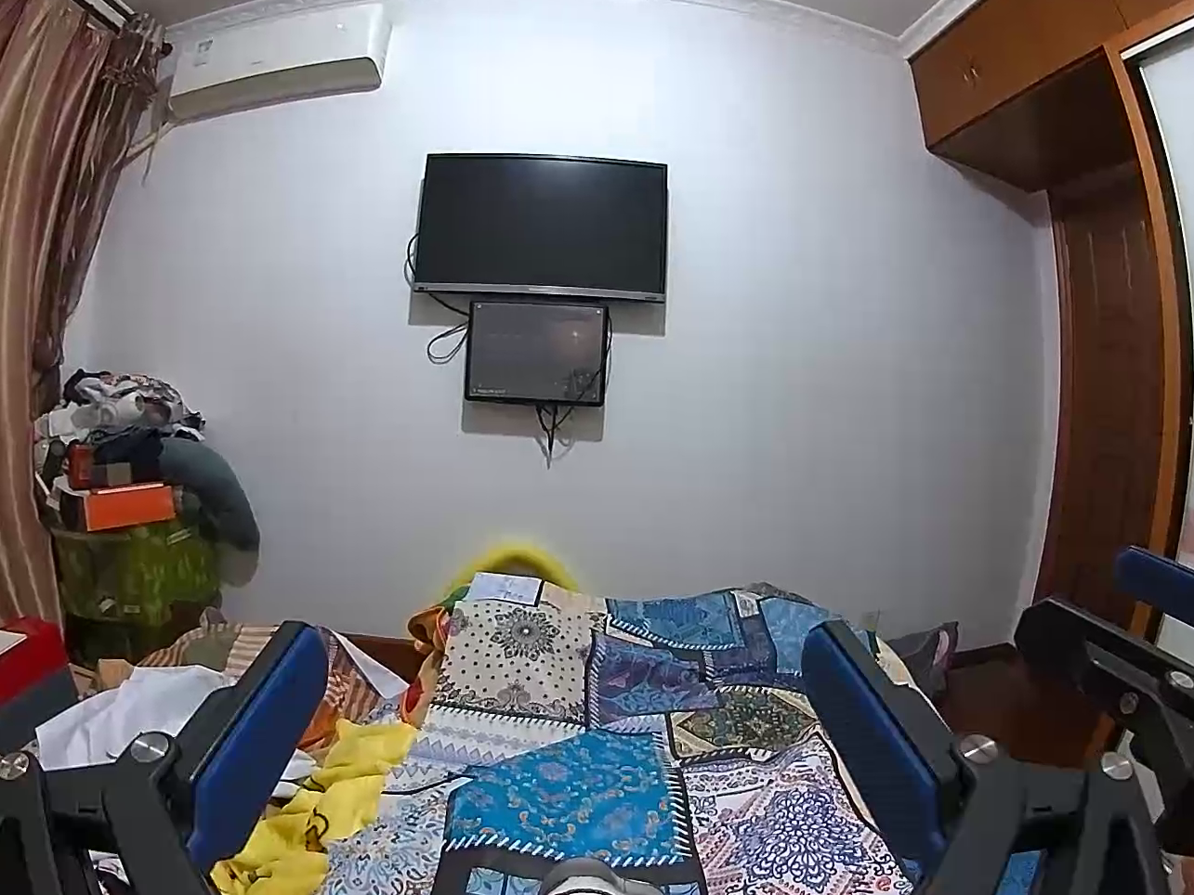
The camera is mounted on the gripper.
<question>To put the dark television on the opposite side of the air conditioner in the camera's view, should it be moved left or right?</question>
<answer>left</answer>
<question>If something is placed just right of the air conditioner in the picture, is it on the side of the air conditioner that faces the dark television?</question>
<answer>yes</answer>
<question>Ranking the objects by how close they appear to the image's bottom edge, closest first, does the dark television rank above the air conditioner?</question>
<answer>yes</answer>
